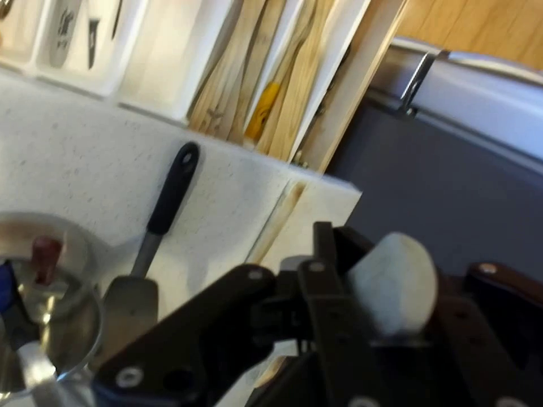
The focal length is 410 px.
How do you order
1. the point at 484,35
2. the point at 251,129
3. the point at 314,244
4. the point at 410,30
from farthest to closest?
the point at 484,35
the point at 410,30
the point at 251,129
the point at 314,244

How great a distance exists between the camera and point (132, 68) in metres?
0.553

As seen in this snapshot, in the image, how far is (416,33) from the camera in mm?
1579

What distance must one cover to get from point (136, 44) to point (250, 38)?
0.509 ft

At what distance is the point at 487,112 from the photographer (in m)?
0.513

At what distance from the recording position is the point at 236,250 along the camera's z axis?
57.1cm

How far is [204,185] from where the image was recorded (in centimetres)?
50.6

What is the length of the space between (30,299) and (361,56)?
54.2 cm

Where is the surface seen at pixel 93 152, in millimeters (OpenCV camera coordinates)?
(-192, -54, 439)

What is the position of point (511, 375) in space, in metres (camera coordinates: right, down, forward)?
(0.044, 0.031, 0.077)

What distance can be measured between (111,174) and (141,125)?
0.066m

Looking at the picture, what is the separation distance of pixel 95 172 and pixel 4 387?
23.8cm

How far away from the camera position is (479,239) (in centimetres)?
49.4

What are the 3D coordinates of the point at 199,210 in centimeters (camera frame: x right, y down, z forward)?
(-9.1, 0.8, 51.9)

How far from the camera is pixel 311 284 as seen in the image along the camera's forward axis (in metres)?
0.117

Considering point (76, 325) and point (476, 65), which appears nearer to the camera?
point (76, 325)

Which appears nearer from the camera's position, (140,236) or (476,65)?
(140,236)

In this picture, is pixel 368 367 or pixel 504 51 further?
pixel 504 51

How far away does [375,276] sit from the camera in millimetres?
124

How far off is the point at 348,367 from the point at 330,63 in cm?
61.4

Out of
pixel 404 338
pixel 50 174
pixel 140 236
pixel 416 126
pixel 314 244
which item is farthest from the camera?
pixel 416 126

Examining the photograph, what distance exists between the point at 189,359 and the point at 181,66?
0.553 metres

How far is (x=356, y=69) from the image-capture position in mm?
631
